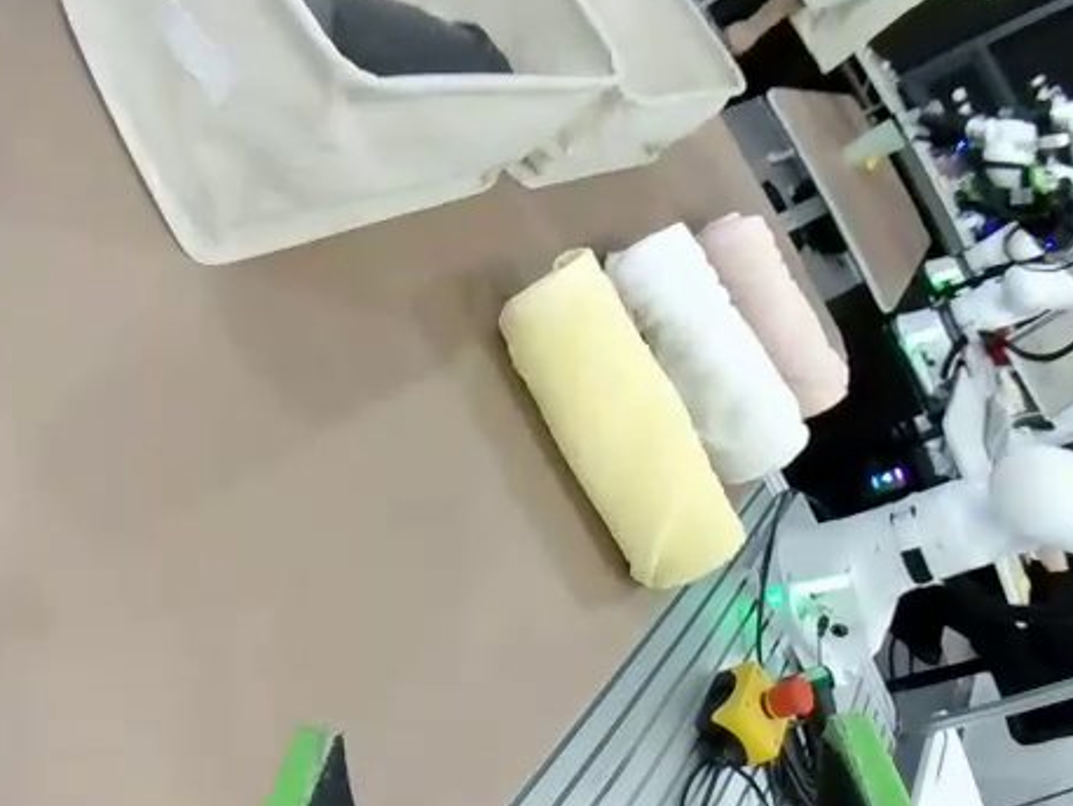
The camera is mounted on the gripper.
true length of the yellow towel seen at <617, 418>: 207 mm
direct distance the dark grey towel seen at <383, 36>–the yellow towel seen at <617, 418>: 267 mm
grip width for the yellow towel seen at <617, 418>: 79 mm
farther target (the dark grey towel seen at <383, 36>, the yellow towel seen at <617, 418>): The yellow towel
